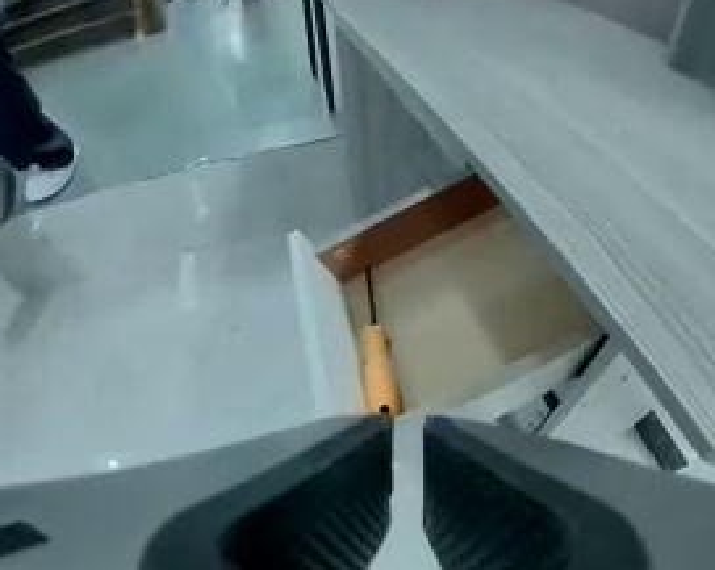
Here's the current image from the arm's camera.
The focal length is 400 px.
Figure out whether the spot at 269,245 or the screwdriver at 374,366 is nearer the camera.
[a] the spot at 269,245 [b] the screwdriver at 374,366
b
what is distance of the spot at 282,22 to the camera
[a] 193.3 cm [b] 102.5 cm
a
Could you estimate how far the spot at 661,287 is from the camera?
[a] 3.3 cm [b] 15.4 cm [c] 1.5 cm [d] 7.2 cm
b
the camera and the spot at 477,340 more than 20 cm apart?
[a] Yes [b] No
a
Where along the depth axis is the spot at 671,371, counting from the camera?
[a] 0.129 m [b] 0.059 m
a
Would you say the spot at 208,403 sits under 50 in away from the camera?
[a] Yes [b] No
a
